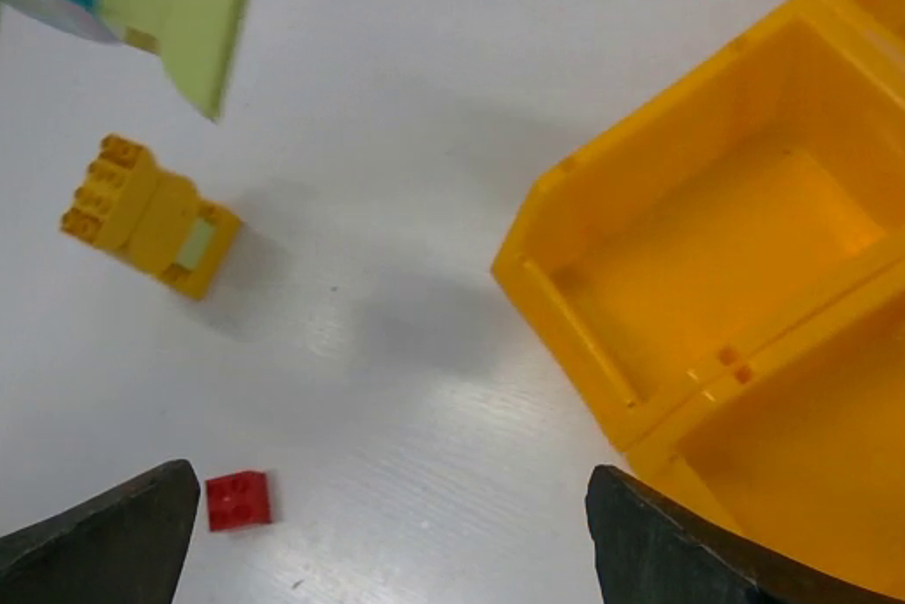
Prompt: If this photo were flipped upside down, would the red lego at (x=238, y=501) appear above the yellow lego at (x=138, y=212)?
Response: yes

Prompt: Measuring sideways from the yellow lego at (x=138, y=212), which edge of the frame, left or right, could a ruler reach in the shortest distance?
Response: left

